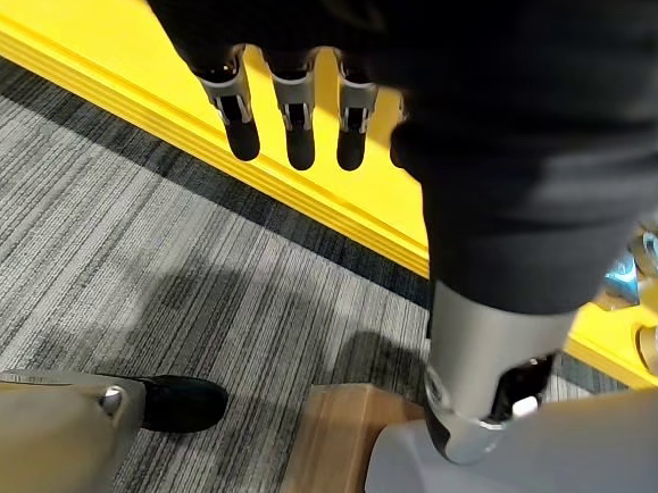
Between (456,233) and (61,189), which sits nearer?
(456,233)

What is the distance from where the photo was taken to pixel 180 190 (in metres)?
0.58

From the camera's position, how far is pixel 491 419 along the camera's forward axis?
8.1 centimetres

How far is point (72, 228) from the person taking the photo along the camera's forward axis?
0.50 meters

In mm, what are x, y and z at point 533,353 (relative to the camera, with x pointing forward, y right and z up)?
(69, 42, -22)

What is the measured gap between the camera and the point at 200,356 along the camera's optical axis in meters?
0.50

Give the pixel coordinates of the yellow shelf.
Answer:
[82,50]

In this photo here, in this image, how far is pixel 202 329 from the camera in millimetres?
509

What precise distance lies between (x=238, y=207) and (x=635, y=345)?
0.66 metres

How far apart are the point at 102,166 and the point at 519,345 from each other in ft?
2.08

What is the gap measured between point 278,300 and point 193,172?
0.861ft

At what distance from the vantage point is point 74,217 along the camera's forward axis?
0.51 m

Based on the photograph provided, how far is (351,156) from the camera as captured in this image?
0.18 m

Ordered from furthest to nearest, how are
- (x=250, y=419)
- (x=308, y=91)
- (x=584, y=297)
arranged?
(x=250, y=419), (x=308, y=91), (x=584, y=297)

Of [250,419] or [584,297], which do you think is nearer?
[584,297]

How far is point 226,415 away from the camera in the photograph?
0.48 meters

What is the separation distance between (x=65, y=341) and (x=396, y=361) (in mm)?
481

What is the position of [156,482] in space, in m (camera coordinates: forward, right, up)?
(0.432, -0.213, -0.292)
